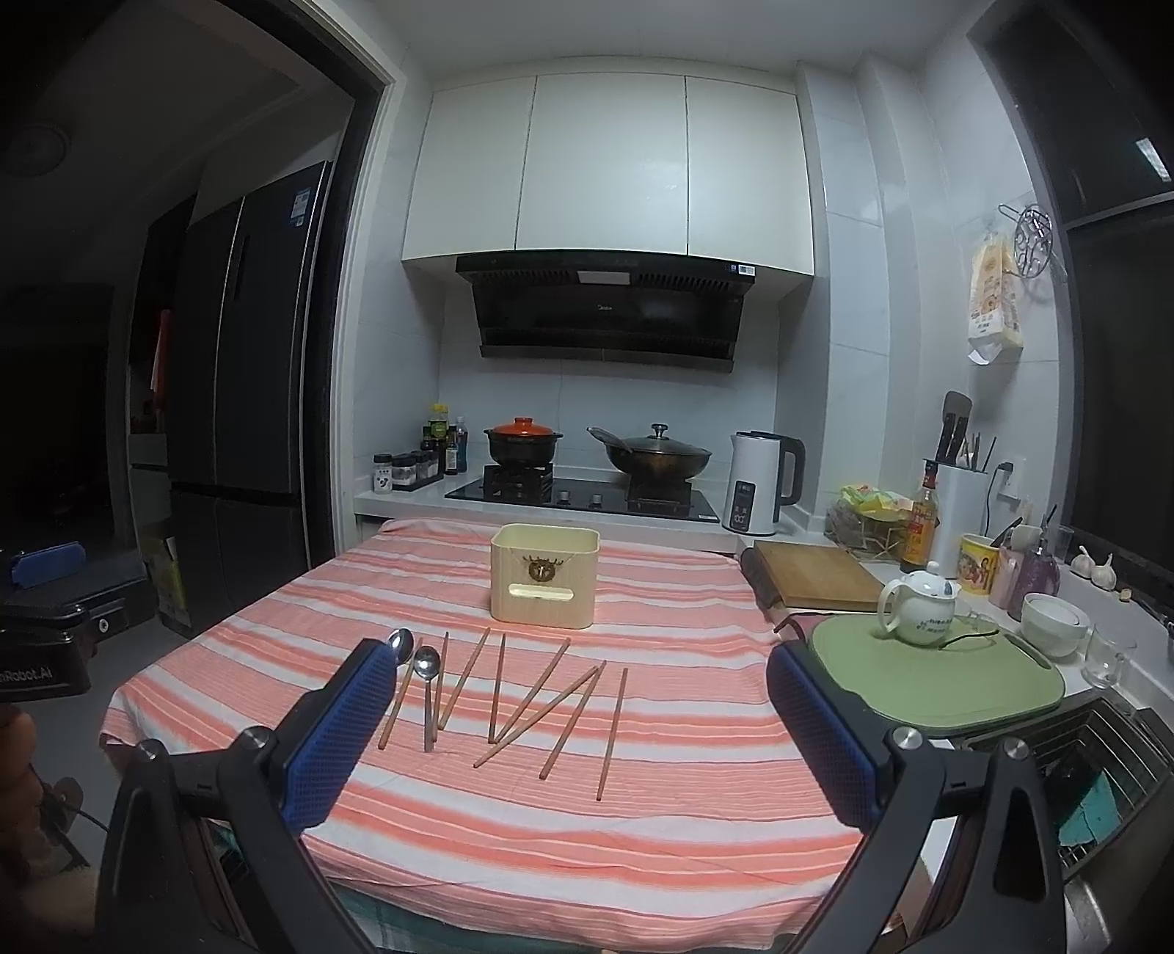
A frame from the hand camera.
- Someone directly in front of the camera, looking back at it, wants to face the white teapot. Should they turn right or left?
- Left.
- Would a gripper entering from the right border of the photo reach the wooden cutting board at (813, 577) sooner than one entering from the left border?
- Yes.
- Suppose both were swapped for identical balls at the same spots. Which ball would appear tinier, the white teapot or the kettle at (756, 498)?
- The kettle.
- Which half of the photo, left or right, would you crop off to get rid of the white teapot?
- Right.
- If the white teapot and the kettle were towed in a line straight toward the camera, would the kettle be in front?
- No.
